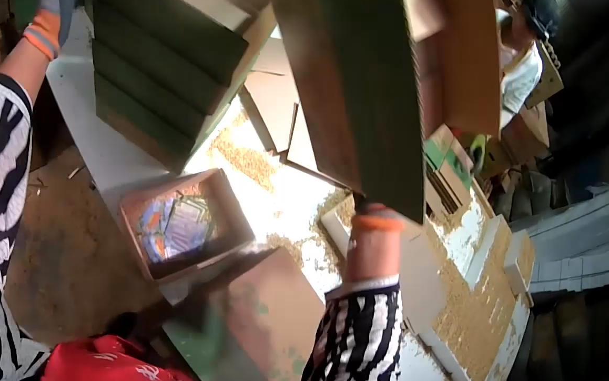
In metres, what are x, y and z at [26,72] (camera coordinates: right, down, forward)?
(-0.298, -0.116, 0.234)

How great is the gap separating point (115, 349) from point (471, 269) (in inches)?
48.45

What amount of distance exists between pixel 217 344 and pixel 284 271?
0.188m

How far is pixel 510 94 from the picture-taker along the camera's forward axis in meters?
1.148

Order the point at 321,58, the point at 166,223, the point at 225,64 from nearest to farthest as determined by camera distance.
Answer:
the point at 321,58
the point at 225,64
the point at 166,223

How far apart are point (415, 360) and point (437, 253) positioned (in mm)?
356

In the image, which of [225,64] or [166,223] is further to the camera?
[166,223]

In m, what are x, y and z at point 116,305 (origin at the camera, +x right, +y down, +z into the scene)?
(-0.739, 0.513, 1.113)

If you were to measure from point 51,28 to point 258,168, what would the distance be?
602mm

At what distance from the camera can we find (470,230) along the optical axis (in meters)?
1.279

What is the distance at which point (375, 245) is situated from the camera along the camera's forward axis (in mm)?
374

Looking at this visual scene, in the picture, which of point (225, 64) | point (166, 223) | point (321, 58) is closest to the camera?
point (321, 58)

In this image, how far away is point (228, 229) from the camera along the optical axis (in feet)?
2.267

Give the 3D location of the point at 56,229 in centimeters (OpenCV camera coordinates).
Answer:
(-103.2, 21.7, 107.6)

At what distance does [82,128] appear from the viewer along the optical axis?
592mm

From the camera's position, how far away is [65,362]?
0.200m

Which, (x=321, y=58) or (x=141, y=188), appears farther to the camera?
(x=141, y=188)

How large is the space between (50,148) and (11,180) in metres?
1.258

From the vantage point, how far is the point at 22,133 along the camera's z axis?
0.746 feet

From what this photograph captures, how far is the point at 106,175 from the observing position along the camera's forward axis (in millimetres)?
597

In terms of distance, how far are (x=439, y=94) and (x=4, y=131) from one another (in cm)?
52.9

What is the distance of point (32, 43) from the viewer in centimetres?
22.8
